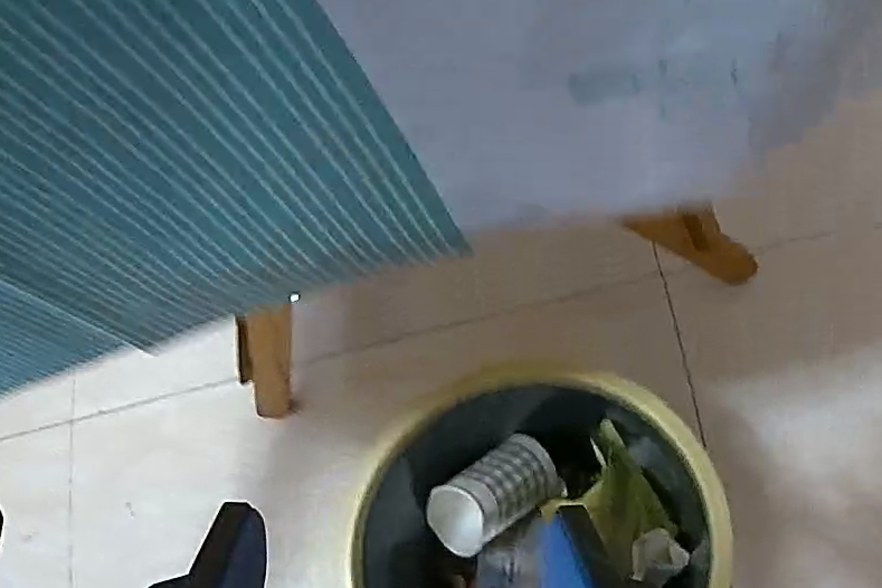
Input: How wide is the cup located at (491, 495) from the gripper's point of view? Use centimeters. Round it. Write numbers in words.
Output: five centimetres
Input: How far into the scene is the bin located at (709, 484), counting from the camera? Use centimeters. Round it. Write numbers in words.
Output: thirty-six centimetres
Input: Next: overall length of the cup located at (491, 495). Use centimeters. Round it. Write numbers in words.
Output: ten centimetres
